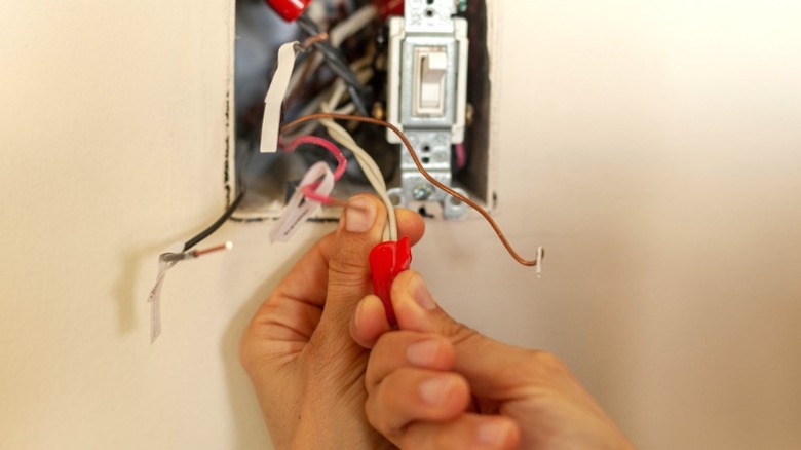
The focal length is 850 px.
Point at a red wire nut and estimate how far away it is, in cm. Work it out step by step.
Pixel: (388, 270)
Edges: (389, 324), (392, 241)
Size in pixels = sqrt((392 - 389)**2 + (324 - 241)**2) = 83 px
Physical size ~ 2.9 cm
Distance from the camera = focal length * physical size / size in pixels = 850 * 2.9 / 83 = 29.7 cm
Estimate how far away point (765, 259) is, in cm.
36.1
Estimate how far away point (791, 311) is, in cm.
36.6
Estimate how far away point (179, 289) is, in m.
0.339
